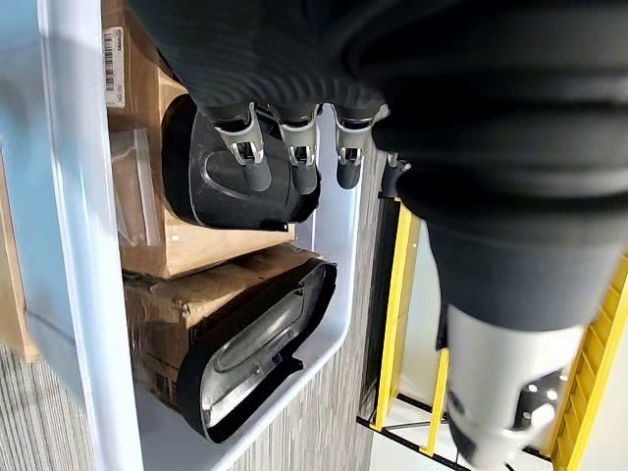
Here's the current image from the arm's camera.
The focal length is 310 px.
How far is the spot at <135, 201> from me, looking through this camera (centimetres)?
Maybe 32.3 centimetres.
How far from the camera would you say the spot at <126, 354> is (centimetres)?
Around 21.2 centimetres.
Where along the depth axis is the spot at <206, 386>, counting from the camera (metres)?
I'd estimate 0.290 metres.
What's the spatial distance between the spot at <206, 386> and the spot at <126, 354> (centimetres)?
Close to 9.9 centimetres.
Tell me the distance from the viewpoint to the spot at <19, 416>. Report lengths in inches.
Close to 20.2 inches.
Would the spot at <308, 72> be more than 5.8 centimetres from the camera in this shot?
Yes
